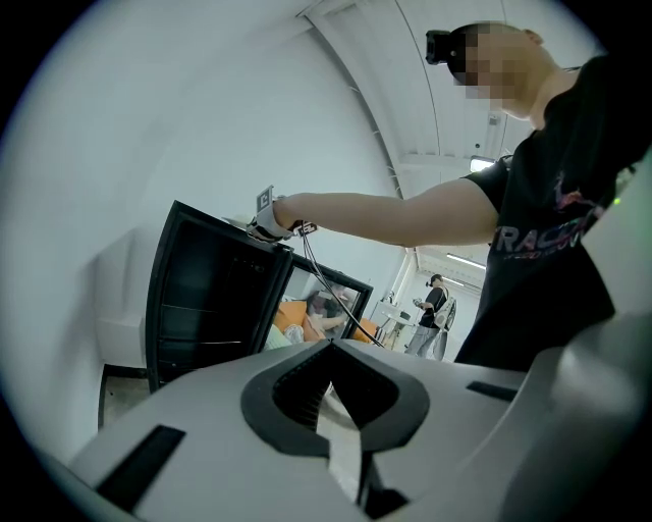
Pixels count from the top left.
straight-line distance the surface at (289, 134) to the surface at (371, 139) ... 47 in
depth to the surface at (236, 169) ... 28 in
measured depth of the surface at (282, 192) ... 38 in
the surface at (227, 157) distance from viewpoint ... 25 in
